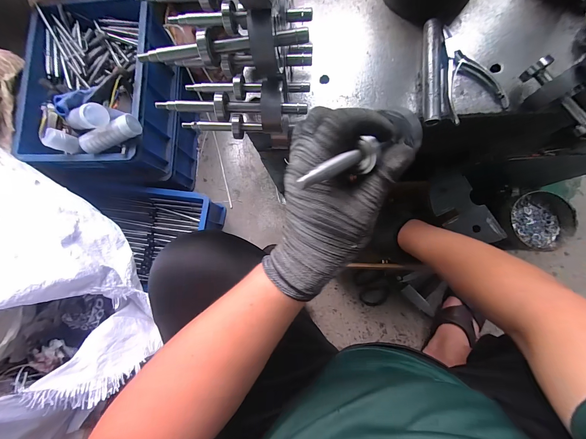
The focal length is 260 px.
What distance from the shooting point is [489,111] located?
33.2 cm

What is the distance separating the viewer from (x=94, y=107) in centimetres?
49.3

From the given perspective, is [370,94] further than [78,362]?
No

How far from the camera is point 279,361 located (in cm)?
34.4

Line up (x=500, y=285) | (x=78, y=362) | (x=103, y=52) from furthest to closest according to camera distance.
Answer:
(x=103, y=52), (x=78, y=362), (x=500, y=285)

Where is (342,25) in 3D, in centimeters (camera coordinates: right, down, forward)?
(7.1, -27.9, 36.8)

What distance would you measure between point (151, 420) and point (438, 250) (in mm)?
415

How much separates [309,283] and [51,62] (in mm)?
869

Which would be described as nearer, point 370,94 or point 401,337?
point 370,94

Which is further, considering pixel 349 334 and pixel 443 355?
pixel 349 334

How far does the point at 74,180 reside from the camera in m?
0.613

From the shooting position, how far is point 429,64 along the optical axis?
33.2 cm

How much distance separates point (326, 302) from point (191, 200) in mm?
485

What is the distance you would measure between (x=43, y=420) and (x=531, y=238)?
39.31 inches

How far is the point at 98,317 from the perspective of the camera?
498 millimetres

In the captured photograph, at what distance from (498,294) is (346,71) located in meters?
0.344

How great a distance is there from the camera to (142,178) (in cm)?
69.4

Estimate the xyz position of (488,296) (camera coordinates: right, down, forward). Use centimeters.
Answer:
(23.7, 9.4, 31.1)

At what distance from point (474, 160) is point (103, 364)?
80.5cm

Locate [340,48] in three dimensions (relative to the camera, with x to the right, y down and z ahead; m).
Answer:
(0.068, -0.245, 0.365)

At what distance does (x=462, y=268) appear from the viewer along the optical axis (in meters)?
0.354

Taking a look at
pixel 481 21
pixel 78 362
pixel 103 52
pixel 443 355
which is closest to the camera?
pixel 481 21

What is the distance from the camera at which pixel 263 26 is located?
0.682ft
